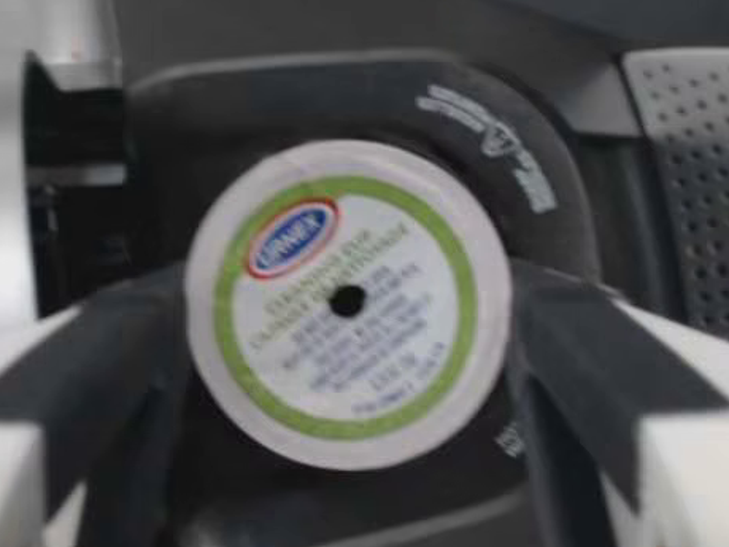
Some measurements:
### Please verify whether the lens is less than 0.8 m from pixel column 682, row 143. Write 1 for yes and 0 for no.
1

### Taking depth into account, what's the distance between pixel column 361, row 371 and pixel column 682, row 143, in meters? Round it.
0.31

### Please estimate how far pixel column 610, row 128 lies from pixel column 272, row 75. [meters] Round it.
0.23

### Is distance camera to pixel column 215, row 115 smaller than 0.1 m? Write 1 for yes and 0 for no.
0

### What's the length of the vector from pixel column 226, row 31 to pixel column 215, row 115, in meters? Round it.
0.08

### Are the camera and pixel column 272, row 75 more than 0.4 m apart? Write 1 for yes and 0 for no.
0

